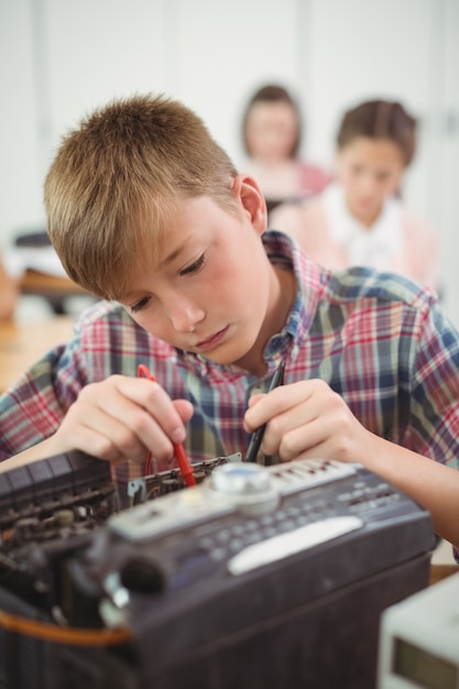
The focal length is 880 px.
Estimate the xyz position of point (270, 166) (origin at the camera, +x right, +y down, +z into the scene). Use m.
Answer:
(0.21, -0.92, 4.52)

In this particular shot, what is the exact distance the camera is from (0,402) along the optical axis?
1.14 meters

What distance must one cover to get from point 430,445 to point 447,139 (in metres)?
4.27

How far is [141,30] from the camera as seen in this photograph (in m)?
5.09

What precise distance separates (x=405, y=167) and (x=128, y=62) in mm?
2640

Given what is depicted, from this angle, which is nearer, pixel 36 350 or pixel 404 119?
pixel 36 350

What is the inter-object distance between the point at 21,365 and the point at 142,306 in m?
0.82

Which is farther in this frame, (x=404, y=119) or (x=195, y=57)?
(x=195, y=57)

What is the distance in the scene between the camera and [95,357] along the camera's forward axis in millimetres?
1170

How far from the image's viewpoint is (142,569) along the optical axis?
485 millimetres

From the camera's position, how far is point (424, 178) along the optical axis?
505 cm

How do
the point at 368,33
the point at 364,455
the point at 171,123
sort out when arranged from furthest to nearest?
the point at 368,33 → the point at 171,123 → the point at 364,455

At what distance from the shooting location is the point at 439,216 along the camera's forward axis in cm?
510

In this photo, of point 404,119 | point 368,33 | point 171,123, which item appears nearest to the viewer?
point 171,123

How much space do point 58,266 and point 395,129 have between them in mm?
1223

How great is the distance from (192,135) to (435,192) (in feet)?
14.1

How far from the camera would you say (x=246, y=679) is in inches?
20.0

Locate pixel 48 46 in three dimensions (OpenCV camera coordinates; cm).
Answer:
(-106, -174, 512)

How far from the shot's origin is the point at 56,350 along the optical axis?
4.01ft

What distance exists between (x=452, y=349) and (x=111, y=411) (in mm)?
475

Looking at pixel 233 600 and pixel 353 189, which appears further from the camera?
pixel 353 189

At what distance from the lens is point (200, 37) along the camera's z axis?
5.09 metres

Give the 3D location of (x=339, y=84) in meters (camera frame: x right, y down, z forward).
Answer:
(0.63, -1.49, 5.01)
